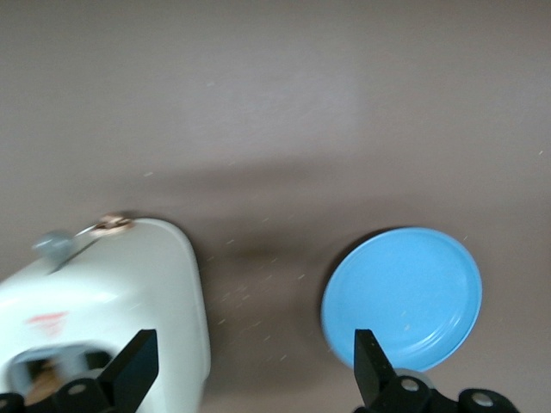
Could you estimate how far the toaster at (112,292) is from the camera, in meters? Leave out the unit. 0.237
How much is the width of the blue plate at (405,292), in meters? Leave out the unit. 0.203
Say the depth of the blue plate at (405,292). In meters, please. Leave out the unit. 0.425
